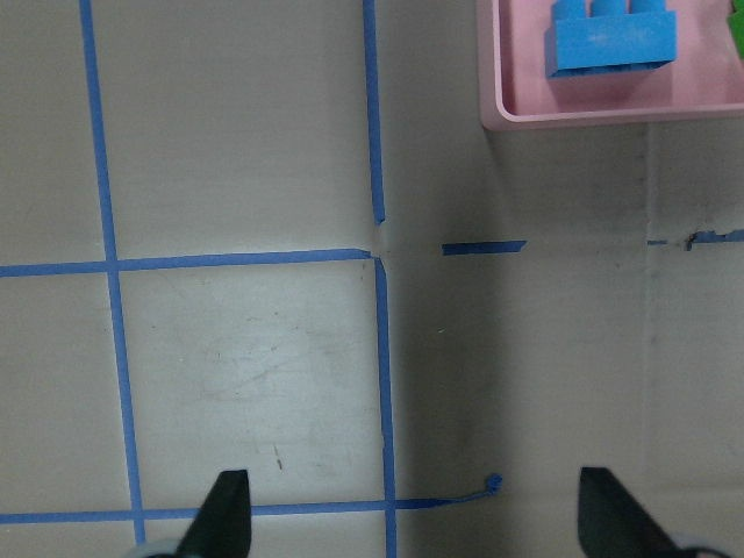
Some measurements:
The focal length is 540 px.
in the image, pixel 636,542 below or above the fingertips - Below.
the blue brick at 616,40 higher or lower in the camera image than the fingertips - Higher.
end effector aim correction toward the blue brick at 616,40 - 178 millimetres right, 218 millimetres up.
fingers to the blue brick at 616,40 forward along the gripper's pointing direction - 296 millimetres.
